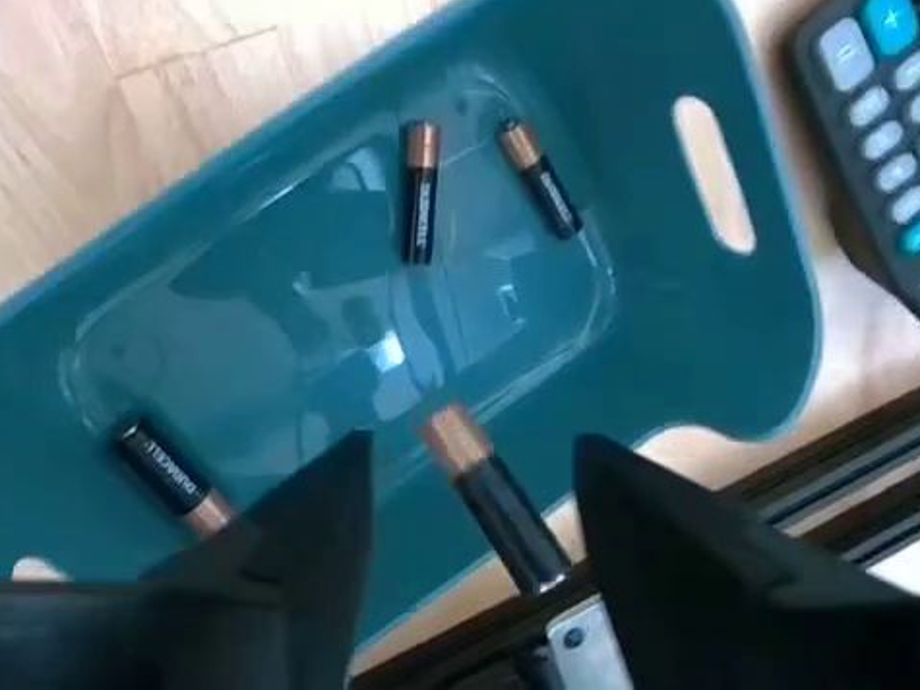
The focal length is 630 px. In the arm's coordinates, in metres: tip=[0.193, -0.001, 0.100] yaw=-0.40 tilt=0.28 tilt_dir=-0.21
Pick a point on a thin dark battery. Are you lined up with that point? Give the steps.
Thin dark battery: pixel (525, 156)
Going straight down, the gripper lands at: (364, 305)
Offset right in the picture ≈ 0.055 m
Offset up in the picture ≈ 0.048 m
Picture right, in the arm's axes = (cos(yaw), sin(yaw)) = (cos(-0.40), sin(-0.40)) = (0.921, -0.389)
Picture up, in the arm's axes = (-sin(yaw), cos(yaw)) = (0.389, 0.921)
Move = offset right × picture right + offset up × picture up = 0.055 × (0.921, -0.389) + 0.048 × (0.389, 0.921) = (0.069, 0.023) m
Goal = tip + move = (0.193, -0.001) + (0.069, 0.023) = (0.262, 0.022) m
Distance to move = √(0.069² + 0.023²) = 0.073 m
Lined up (within 0.02 m)? 0.073 ≥ 0.02, so no
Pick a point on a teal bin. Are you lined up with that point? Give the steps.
Teal bin: pixel (237, 320)
Going straight down, the gripper lands at: (364, 305)
Offset right in the picture ≈ -0.040 m
Offset up in the picture ≈ -0.002 m
Picture right, in the arm's axes = (cos(yaw), sin(yaw)) = (cos(-0.40), sin(-0.40)) = (0.921, -0.389)
Picture up, in the arm's axes = (-sin(yaw), cos(yaw)) = (0.389, 0.921)
Move = offset right × picture right + offset up × picture up = -0.040 × (0.921, -0.389) + (-0.002) × (0.389, 0.921) = (-0.038, 0.014) m
Goal = tip + move = (0.193, -0.001) + (-0.038, 0.014) = (0.155, 0.013) m
Distance to move = √((-0.038)² + 0.014²) = 0.040 m
Lined up (within 0.02 m)? 0.040 ≥ 0.02, so no
